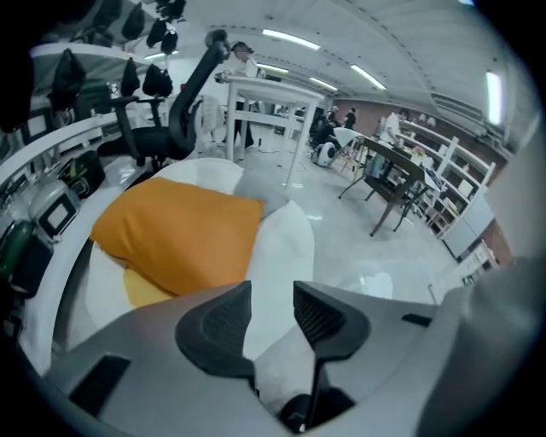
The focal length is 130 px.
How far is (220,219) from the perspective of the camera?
0.338 m

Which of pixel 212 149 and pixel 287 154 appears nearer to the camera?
pixel 212 149

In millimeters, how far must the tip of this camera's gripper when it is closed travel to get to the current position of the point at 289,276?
244

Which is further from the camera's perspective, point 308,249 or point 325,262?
point 325,262

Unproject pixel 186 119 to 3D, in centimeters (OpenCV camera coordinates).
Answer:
(-49.9, -57.9, 56.2)

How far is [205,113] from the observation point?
133.2cm

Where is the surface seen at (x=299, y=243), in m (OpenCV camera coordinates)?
(0.091, 0.084, 0.411)

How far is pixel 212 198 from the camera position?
39.3 centimetres

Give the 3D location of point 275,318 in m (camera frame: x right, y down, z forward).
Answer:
(0.009, 0.229, 0.250)

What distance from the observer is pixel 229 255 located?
0.292 meters

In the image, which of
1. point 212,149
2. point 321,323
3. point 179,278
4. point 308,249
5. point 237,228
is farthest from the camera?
point 212,149

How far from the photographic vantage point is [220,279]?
25.0cm

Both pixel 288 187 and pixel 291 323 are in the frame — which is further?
pixel 288 187

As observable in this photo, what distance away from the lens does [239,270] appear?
291mm

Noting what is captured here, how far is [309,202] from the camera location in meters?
1.129

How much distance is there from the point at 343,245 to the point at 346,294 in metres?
0.897

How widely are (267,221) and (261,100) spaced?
1.383 metres

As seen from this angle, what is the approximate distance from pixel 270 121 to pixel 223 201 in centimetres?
70.4

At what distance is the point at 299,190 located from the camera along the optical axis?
125.3 cm

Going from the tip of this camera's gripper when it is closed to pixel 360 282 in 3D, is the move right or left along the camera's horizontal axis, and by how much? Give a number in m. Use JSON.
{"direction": "right", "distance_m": 0.253}

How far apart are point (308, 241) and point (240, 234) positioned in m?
0.228

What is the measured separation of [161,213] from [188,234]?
0.105 m

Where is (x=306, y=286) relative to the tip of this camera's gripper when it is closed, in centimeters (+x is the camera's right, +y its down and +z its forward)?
(1.8, -0.2, -2.1)

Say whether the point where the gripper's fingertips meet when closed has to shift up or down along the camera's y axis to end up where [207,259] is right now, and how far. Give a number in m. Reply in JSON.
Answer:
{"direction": "down", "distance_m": 0.036}

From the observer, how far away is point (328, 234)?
2.869 feet

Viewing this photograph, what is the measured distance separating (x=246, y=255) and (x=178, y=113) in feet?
2.575

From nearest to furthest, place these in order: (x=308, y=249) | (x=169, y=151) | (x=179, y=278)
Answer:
(x=179, y=278)
(x=308, y=249)
(x=169, y=151)
